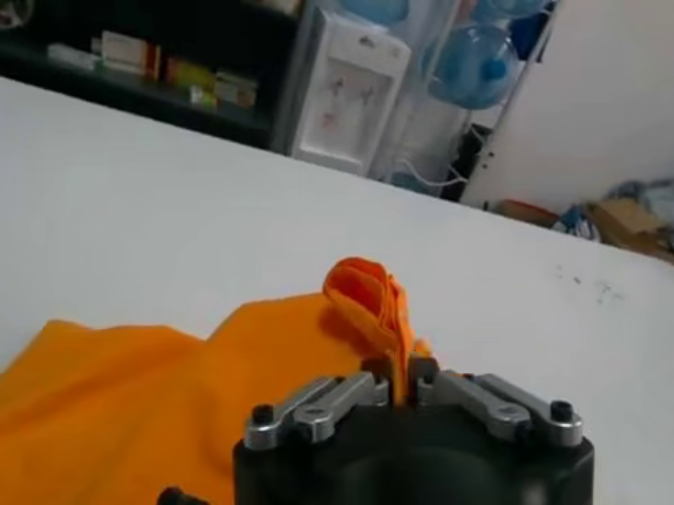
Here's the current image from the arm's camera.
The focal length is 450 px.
### Now find how far the surface at (95, 269) is from the surface at (623, 453). Report lengths in inches. Reply in plain English.
18.2 in or so.

### Tell me how far into the scene the surface at (284, 115) sits, measured from the camera. Report lengths in inches. Reply in plain English.
66.9 in from the camera.

### What's the depth of the surface at (95, 269) in this frame (inches)? Reply in plain English.
I'd estimate 14.3 in.

### Does the camera see the surface at (633, 169) from a shorter distance than the surface at (50, 155)?
Nope.

### What is the true 3D distance from the surface at (284, 115) to the surface at (526, 209) (inches)? Reply in plain English.
The distance is about 52.4 in.

